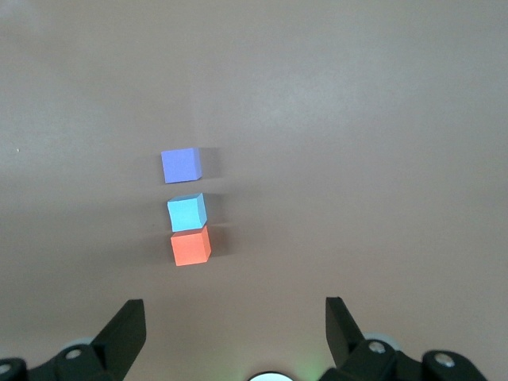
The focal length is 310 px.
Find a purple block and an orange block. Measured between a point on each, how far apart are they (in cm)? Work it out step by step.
Purple block: at (180, 166), depth ≈ 57.3 cm
Orange block: at (190, 247), depth ≈ 60.5 cm
Offset in the image plane ≈ 15.7 cm
Depth offset = 60.5 − 57.3 = 3.2 cm
Total distance = √(offset in the image plane² + depth offset²) = √(15.7² + 3.2²) = 16.0 cm
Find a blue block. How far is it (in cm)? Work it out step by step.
Position in the image: (187, 211)
Opposite edges: (184, 197), (191, 229)
Span in the image = √((191 − 184)² + (229 − 197)²) = 33 px
Physical span ≈ 6.5 cm
Depth = focal length × physical span ÷ span in the image = 310 × 6.5 ÷ 33 = 61.1 cm
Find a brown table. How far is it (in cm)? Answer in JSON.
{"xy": [380, 119], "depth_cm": 61.3}
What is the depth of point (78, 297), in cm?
68.9
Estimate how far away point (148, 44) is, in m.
0.59
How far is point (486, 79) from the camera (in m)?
0.60
